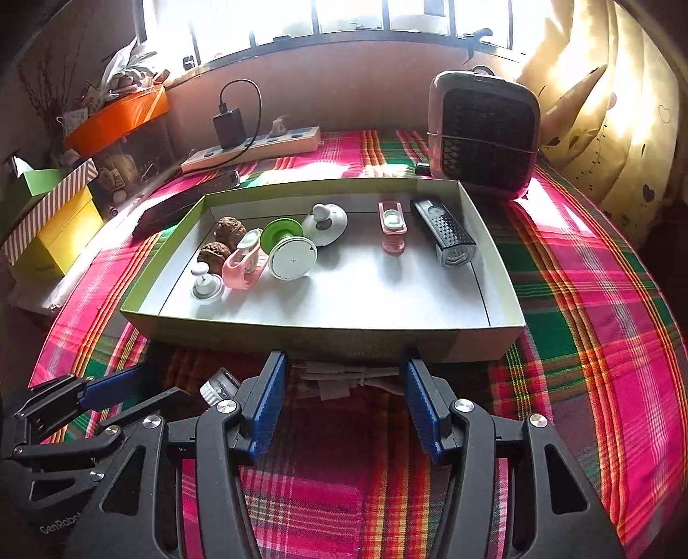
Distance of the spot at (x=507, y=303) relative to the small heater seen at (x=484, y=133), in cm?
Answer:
I get 17.4 centimeters.
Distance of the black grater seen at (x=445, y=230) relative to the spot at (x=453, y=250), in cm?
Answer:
I get 1.7 centimeters.
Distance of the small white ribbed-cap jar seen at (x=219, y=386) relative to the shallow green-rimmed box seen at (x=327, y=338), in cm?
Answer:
I get 6.1 centimeters.
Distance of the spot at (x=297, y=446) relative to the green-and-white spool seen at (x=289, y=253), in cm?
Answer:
I get 11.4 centimeters.
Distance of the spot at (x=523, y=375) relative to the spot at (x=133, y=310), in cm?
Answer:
I get 25.3 centimeters.
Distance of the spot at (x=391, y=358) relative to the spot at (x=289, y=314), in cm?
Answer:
I get 7.1 centimeters.
